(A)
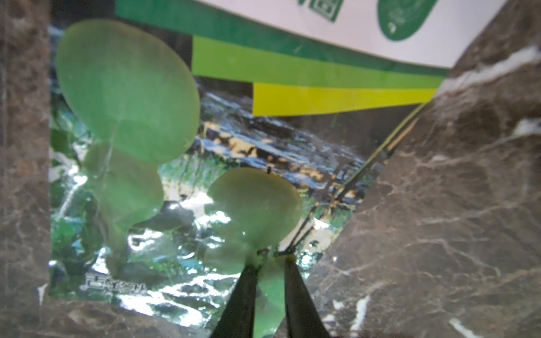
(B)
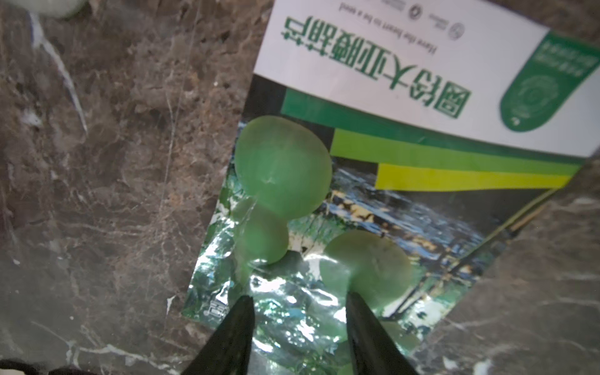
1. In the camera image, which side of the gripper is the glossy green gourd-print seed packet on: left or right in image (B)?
right
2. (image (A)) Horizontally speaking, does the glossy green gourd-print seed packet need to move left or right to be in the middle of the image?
right
